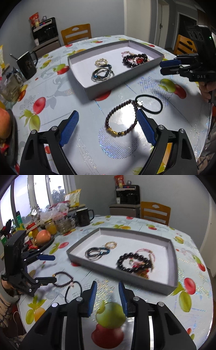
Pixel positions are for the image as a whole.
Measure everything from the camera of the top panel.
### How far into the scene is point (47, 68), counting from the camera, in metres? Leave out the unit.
0.287

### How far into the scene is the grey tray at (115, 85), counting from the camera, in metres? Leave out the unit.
0.178

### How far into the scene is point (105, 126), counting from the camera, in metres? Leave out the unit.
0.126

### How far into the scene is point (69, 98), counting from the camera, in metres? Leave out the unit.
0.170

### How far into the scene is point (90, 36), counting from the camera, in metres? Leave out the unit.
1.004

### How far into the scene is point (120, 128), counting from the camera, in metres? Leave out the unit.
0.123

